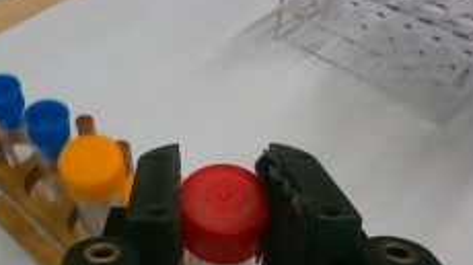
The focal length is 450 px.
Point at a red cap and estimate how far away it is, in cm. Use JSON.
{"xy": [225, 208], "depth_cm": 8.7}
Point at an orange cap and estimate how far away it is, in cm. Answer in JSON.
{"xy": [91, 157], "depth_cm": 14.5}
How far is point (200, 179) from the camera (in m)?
0.090
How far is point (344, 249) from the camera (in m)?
0.072
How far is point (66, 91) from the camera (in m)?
0.359
